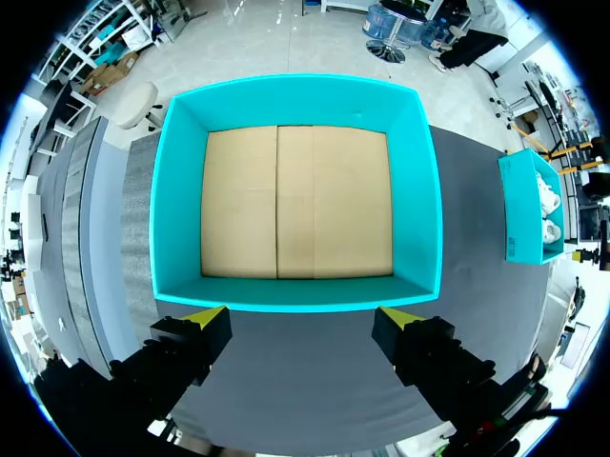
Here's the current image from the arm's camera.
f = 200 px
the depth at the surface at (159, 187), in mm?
214 mm.
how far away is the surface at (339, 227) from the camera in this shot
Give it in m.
0.341 m.
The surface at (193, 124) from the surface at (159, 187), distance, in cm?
14.5 cm.
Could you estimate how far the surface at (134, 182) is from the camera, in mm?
345 mm.
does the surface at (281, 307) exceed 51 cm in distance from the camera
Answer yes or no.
No.
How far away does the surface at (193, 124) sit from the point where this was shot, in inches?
10.9 in.
